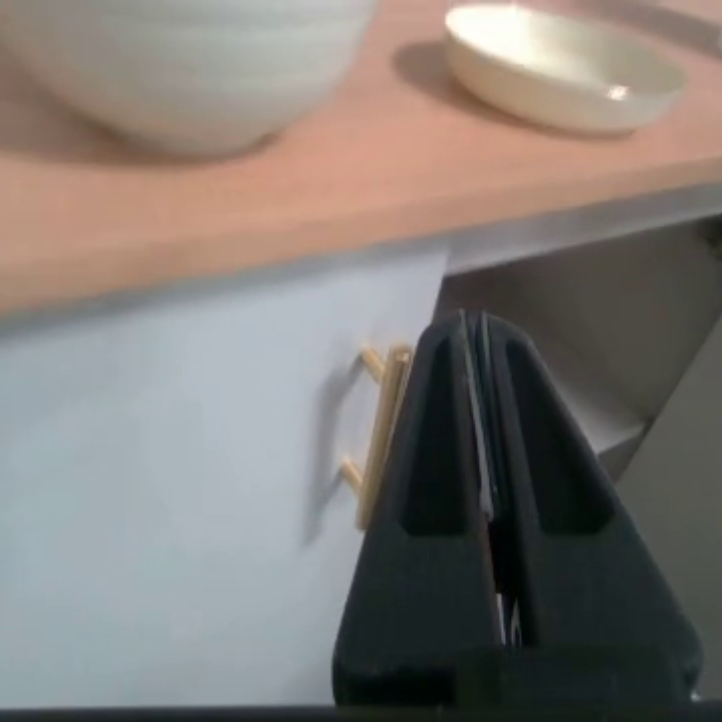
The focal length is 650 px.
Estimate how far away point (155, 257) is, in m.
0.22
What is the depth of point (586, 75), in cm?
41.0
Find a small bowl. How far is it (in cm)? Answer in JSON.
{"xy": [544, 51], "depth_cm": 40.8}
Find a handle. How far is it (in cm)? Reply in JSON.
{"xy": [390, 370], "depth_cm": 33.4}
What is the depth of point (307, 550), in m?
0.44
